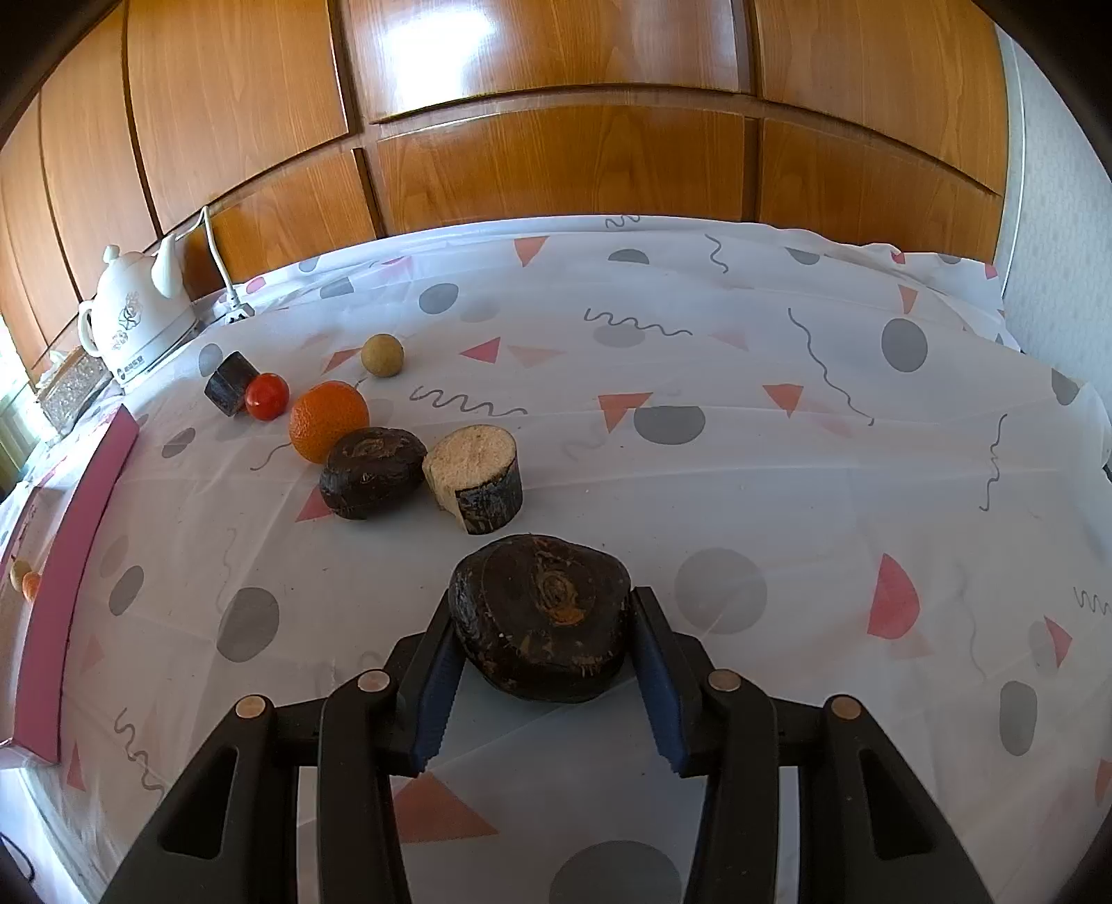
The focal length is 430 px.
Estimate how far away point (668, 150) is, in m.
0.30
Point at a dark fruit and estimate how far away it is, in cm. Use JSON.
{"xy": [538, 607], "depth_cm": 10.0}
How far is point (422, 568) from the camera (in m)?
0.14
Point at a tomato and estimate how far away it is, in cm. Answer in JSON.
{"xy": [268, 393], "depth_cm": 20.6}
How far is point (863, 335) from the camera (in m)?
0.18
